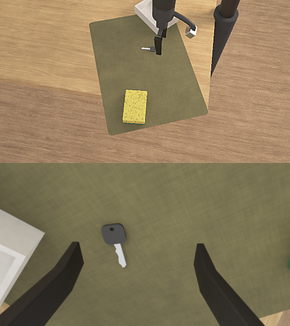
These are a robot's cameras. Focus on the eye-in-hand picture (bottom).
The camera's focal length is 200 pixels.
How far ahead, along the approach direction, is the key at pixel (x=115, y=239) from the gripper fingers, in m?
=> Roughly 0.067m ahead of the tips.
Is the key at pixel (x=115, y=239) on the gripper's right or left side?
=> From what I can see, left.
